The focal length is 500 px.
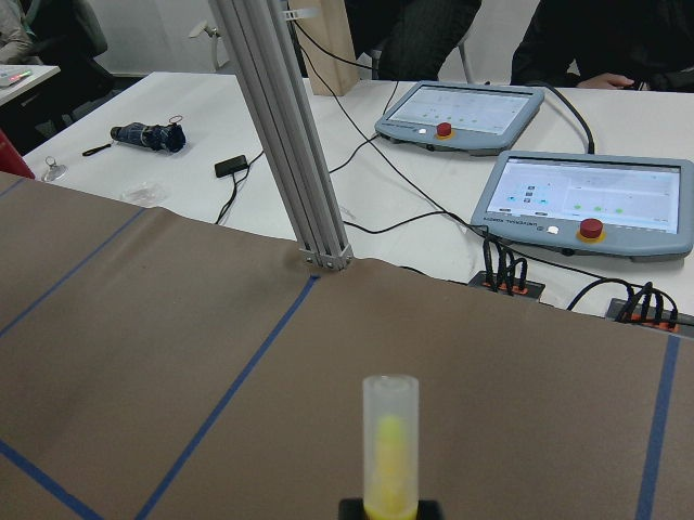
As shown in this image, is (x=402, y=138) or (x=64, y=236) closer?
(x=64, y=236)

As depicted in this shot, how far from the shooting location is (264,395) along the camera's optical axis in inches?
21.47

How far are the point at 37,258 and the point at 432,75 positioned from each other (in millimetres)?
1011

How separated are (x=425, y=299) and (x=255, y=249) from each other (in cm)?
27.2

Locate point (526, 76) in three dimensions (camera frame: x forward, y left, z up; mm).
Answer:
(1264, -453, 460)

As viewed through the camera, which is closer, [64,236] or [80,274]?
[80,274]

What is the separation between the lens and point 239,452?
0.504 m

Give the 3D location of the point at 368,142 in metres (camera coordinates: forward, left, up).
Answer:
(1.088, -0.045, 0.252)

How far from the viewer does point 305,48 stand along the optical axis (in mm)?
1224

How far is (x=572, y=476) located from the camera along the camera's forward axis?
422 millimetres

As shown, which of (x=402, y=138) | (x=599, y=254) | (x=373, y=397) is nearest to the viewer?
(x=373, y=397)

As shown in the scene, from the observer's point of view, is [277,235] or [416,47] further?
[416,47]

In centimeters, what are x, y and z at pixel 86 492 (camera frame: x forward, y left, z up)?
(50.7, 26.5, -23.9)

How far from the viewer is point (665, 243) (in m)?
0.669

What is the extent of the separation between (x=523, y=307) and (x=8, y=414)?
0.625 m

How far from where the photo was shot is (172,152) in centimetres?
124.7

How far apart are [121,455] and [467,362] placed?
1.241 feet

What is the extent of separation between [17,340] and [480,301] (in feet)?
2.072

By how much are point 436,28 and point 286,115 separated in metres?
0.957

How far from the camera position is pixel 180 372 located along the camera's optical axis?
59.6 cm

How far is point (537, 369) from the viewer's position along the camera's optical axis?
0.499 m

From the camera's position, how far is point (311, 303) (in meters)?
0.629

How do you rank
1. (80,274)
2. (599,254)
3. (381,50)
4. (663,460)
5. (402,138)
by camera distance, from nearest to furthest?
1. (663,460)
2. (599,254)
3. (80,274)
4. (402,138)
5. (381,50)
